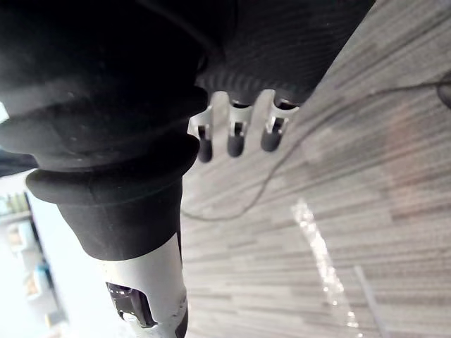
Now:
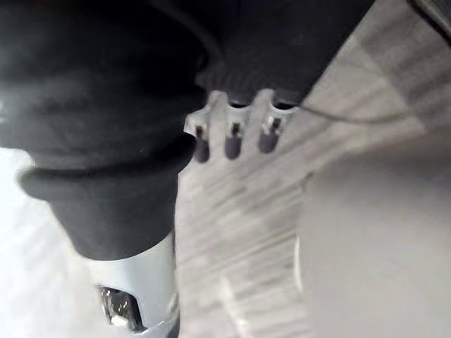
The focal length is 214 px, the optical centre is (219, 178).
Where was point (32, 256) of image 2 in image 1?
hidden
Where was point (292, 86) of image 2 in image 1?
on the gripper
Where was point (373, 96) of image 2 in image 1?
out of view
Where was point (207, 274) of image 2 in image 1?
[288, 180]
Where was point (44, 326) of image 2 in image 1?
hidden
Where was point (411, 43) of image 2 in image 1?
out of view
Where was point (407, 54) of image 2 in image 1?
out of view
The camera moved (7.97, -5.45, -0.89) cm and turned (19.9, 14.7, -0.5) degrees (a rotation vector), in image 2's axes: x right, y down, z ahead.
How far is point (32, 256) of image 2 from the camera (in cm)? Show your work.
Match in image 1: hidden, so can't triangulate
Depth by eye ≈ 120.6 cm
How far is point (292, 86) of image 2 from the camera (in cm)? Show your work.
Match in image 1: it moves with the camera, so can't triangulate
Depth by eye ≈ 9.8 cm
